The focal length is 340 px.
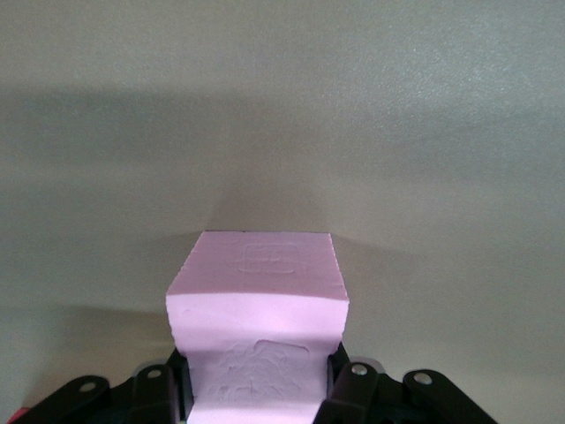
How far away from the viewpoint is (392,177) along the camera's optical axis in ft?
0.533

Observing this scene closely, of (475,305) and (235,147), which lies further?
(475,305)

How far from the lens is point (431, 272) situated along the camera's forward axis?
0.582 ft

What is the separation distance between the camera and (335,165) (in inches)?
6.34

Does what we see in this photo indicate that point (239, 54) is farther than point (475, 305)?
No

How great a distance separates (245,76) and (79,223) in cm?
11.1

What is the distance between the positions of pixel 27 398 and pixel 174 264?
13.7cm

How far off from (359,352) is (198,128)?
149 mm

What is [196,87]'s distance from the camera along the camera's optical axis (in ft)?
0.495

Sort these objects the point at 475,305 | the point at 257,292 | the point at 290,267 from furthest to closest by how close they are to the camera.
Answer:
the point at 475,305, the point at 290,267, the point at 257,292

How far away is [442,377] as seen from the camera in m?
0.108

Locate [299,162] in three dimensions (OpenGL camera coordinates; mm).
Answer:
(7, 24, -161)

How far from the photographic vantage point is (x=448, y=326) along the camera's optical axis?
0.188m

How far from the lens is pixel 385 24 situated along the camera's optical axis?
142 millimetres

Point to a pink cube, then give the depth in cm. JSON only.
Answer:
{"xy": [256, 305], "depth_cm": 11.6}

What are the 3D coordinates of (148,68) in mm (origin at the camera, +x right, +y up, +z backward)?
(-60, 64, -149)

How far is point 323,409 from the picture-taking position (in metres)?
0.087

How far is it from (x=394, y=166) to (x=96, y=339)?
0.614 ft
